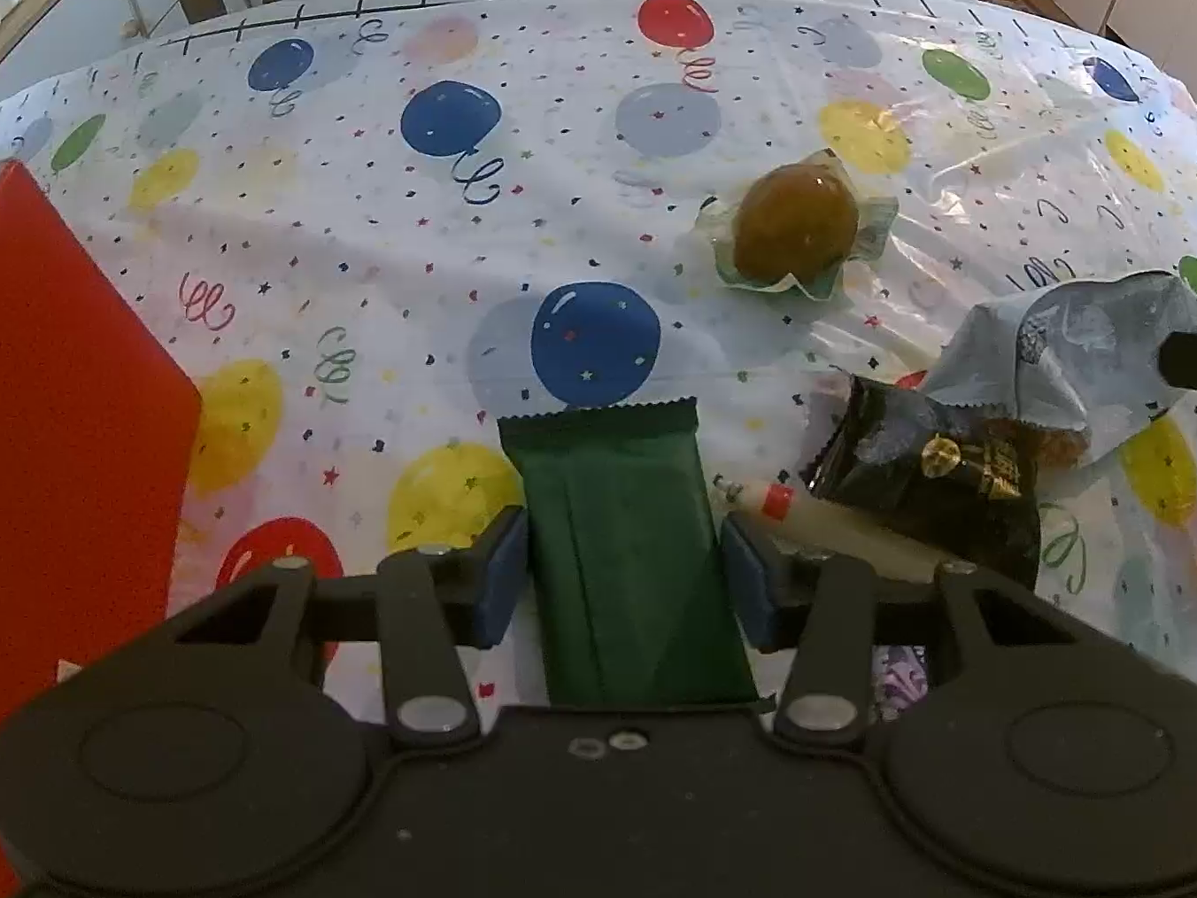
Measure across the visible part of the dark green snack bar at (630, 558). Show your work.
True span ≈ 4.1 cm
Edges: (535, 577), (716, 542)
Span in the image = sqrt((716 - 535)^2 + (577 - 542)^2) = 184 px
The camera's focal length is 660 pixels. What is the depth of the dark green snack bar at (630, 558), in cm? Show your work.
Depth = focal length * true span / span in the image = 660 * 4.1 / 184 = 14.7 cm
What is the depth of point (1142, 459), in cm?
18.0
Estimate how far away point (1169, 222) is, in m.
0.251
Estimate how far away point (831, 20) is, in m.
0.313
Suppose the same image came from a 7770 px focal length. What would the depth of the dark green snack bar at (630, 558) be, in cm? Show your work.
Depth = focal length * true span / span in the image = 7770 * 4.1 / 184 = 173.1 cm
